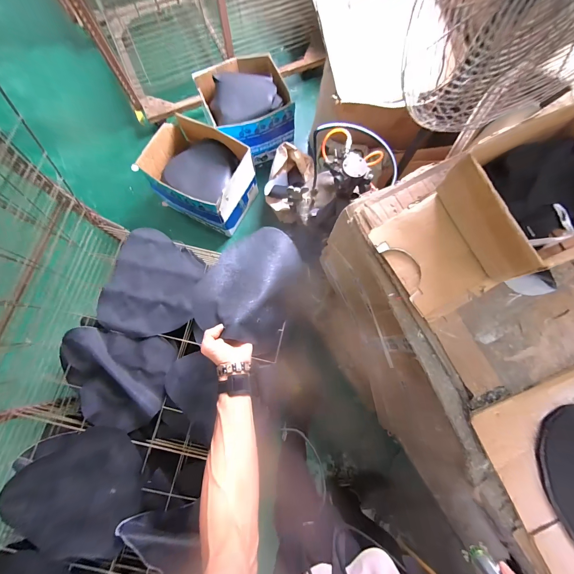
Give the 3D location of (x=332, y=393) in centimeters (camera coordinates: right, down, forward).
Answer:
(23.2, 54.9, 133.2)

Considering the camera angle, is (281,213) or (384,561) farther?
(281,213)

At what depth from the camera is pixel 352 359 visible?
4.351ft

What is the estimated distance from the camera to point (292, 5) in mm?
1663

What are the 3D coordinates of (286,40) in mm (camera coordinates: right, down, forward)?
(-6, -1714, 1804)

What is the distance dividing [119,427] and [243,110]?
4.793 feet

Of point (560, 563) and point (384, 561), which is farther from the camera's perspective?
point (560, 563)

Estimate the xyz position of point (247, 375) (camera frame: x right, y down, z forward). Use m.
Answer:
(-0.075, 0.169, 0.497)

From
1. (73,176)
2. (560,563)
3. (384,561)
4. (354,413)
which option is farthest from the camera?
(73,176)

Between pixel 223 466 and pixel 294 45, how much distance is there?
2.47 m

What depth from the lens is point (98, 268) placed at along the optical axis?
3.075 feet

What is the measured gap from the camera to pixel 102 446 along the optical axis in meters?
0.76

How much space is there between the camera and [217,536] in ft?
1.06

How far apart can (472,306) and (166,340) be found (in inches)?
33.18

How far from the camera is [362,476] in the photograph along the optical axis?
4.101ft

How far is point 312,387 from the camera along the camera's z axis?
1.35 m

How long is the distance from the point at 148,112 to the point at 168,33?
0.63 m

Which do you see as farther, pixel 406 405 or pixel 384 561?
pixel 406 405

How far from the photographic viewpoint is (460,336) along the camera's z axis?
0.61 m

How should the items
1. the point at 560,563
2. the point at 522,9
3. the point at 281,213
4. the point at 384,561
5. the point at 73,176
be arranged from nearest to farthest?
the point at 384,561 → the point at 560,563 → the point at 522,9 → the point at 281,213 → the point at 73,176

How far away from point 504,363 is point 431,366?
15.5cm

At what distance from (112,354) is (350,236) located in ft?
2.60

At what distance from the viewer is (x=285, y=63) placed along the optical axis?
6.289 ft
